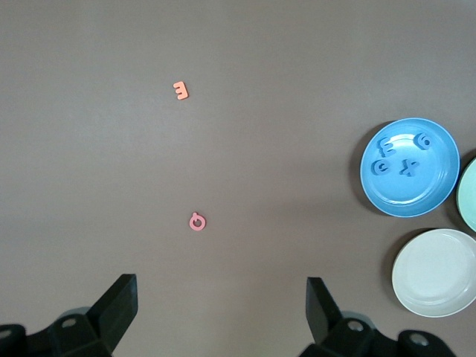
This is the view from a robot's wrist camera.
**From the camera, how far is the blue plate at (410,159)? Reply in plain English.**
58 cm or so.

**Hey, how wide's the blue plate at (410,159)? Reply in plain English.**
Best guess: 19 cm.

